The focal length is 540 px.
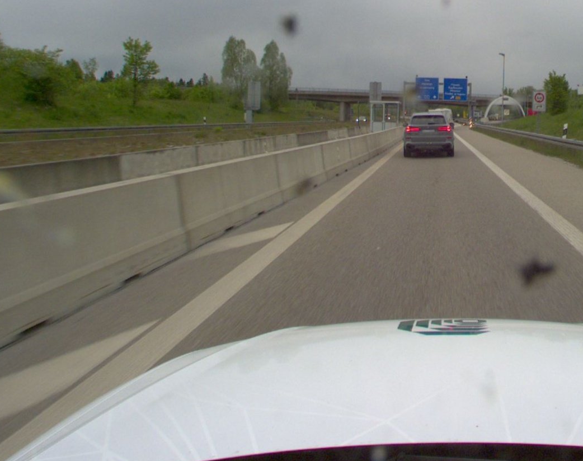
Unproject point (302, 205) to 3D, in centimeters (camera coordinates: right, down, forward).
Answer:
(27, -44, 996)

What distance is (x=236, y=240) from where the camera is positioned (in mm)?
7392

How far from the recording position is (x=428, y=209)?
881 cm

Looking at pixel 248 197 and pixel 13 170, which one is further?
pixel 13 170

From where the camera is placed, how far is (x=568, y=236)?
642 centimetres

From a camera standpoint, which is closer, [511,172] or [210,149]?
[511,172]

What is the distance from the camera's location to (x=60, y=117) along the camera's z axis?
4175 centimetres

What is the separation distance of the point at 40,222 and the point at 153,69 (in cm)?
5579

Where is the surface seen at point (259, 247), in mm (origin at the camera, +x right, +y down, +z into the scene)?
(-303, 176, 6905)

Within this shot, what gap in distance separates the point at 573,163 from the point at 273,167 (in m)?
11.2

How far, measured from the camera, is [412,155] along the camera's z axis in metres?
20.7

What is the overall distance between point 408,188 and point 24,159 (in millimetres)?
6919

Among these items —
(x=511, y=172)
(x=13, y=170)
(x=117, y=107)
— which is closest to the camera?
(x=13, y=170)

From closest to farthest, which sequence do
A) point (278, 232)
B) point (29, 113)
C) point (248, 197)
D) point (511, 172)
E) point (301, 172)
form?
point (278, 232), point (248, 197), point (301, 172), point (511, 172), point (29, 113)

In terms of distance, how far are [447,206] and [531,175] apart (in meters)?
5.41

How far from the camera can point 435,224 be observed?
7.56m

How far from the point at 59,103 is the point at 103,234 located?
4636 cm

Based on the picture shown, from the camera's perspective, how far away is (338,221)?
825 cm

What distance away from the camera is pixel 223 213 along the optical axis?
7.90 metres

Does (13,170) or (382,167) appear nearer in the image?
(13,170)

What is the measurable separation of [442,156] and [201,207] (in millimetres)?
14600

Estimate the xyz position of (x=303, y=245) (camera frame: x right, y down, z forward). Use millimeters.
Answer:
(204, 166, 6934)

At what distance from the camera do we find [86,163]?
36.4 feet
